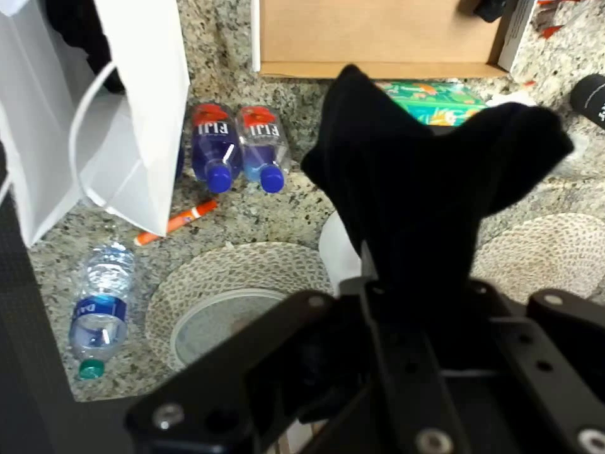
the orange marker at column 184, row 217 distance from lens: 661mm
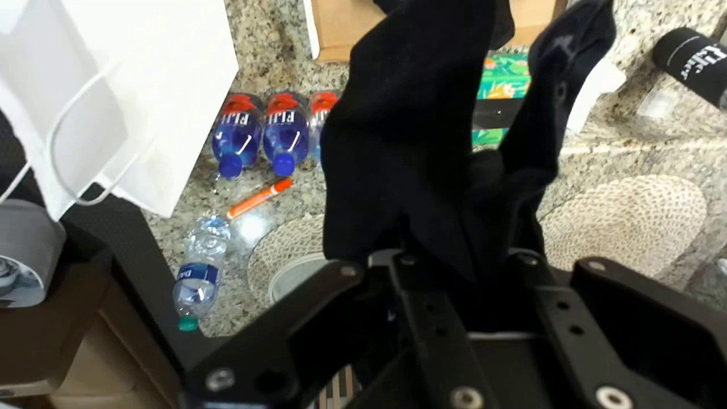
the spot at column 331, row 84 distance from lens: 701mm
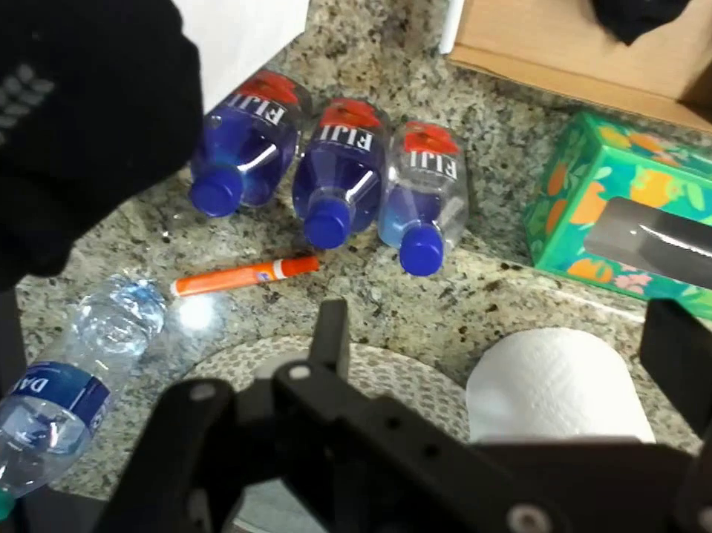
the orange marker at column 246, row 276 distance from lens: 458mm
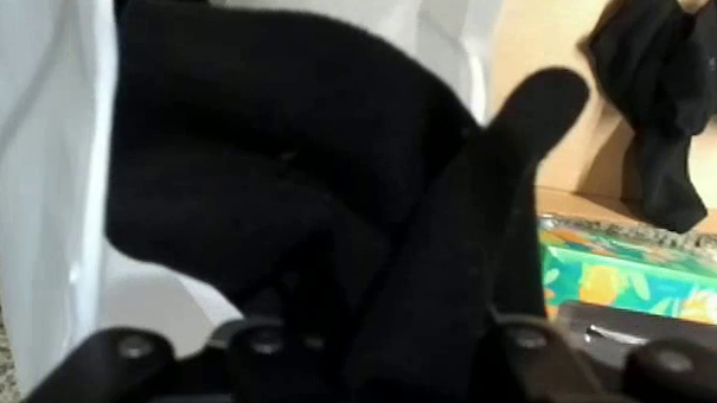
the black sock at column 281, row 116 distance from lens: 149mm
